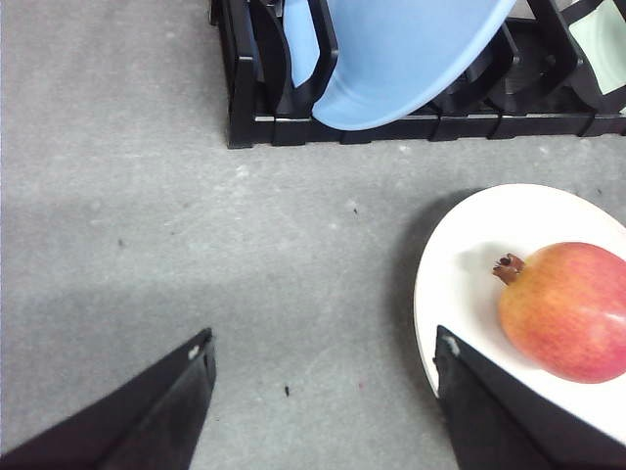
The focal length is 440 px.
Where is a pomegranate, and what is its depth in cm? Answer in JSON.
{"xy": [561, 307], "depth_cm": 23.3}
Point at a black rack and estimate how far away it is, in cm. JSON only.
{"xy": [531, 83], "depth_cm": 36.2}
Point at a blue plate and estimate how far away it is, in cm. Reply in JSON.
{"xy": [405, 49], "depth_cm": 26.7}
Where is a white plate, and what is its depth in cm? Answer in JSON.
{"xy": [518, 219], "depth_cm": 32.5}
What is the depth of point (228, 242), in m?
0.273
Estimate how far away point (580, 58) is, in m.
0.303
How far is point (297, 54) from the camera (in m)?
0.315
